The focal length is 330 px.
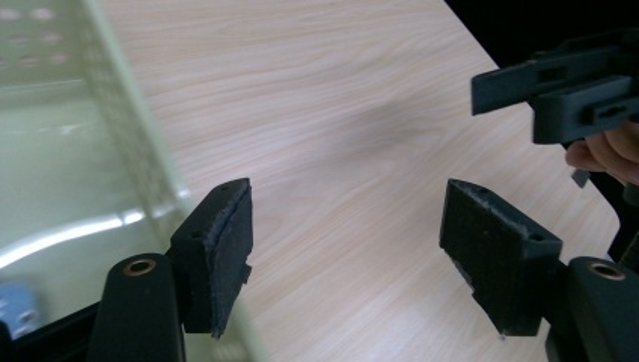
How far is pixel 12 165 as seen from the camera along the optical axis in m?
0.193

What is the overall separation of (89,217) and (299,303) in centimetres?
14.4

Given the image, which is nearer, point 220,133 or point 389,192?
point 220,133

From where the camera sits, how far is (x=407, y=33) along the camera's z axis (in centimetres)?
44.1

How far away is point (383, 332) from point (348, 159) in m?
0.148

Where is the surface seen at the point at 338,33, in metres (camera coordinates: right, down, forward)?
(0.022, -0.171, 0.378)

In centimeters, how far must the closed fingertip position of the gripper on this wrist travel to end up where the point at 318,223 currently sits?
15.1

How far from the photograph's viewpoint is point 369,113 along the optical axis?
0.341 meters

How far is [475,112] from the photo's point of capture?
8.04 inches

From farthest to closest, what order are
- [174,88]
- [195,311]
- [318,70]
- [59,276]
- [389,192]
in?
1. [318,70]
2. [389,192]
3. [174,88]
4. [59,276]
5. [195,311]

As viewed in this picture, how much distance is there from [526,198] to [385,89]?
0.709 feet

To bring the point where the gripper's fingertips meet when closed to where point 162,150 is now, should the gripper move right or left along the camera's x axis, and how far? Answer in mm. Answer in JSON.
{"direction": "left", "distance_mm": 82}

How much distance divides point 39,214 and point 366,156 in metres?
0.247

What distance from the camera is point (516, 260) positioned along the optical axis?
0.068 meters

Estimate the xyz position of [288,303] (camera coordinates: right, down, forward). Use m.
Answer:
(-0.021, 0.084, 0.225)

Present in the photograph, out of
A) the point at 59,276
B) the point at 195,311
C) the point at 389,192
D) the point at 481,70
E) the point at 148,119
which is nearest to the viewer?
the point at 195,311

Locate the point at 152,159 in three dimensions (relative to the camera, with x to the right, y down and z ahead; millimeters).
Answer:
(-81, -11, 157)

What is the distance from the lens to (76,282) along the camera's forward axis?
0.596ft

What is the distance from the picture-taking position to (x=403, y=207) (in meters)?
0.305

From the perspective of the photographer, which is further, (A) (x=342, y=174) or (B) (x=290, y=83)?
(B) (x=290, y=83)

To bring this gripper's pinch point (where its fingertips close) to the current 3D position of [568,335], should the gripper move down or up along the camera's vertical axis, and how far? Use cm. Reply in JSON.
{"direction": "down", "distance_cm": 2.2}

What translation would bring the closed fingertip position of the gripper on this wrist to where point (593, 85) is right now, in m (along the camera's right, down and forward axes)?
(0.115, -0.051, 0.034)

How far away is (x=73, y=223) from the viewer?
0.632 ft

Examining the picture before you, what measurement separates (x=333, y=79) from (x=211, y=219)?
29.5 cm

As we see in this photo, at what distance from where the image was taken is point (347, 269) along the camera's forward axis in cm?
25.5

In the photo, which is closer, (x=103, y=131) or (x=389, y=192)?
(x=103, y=131)

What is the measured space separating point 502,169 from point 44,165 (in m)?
0.439
